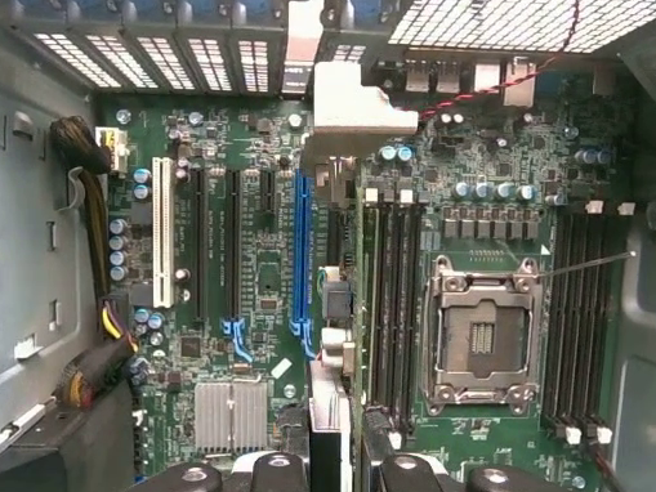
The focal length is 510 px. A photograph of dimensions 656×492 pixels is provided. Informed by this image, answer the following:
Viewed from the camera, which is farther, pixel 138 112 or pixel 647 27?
pixel 138 112

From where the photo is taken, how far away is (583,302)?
327 millimetres

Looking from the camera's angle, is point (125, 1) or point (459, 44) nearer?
point (125, 1)

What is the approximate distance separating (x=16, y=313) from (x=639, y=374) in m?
0.345

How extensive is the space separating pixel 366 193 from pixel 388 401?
0.426 feet

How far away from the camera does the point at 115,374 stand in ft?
0.908

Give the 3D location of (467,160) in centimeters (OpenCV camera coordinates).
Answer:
(8.5, -5.2, 31.8)

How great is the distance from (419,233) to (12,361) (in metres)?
0.223

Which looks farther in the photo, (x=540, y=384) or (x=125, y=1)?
(x=540, y=384)

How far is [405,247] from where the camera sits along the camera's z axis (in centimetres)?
31.4

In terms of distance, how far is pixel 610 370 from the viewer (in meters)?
0.335

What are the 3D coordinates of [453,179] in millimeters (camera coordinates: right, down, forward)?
(76, -40, 317)

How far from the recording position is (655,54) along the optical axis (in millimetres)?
255

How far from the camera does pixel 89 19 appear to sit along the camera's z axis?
0.616 ft

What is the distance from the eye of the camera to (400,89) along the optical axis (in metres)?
0.303

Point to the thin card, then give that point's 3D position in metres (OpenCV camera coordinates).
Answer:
(329, 444), at (0.000, 0.050, 0.124)

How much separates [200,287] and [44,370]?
96 millimetres

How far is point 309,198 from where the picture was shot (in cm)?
30.1

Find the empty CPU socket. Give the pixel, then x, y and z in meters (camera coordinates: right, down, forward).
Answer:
(478, 335), at (0.095, 0.057, 0.321)
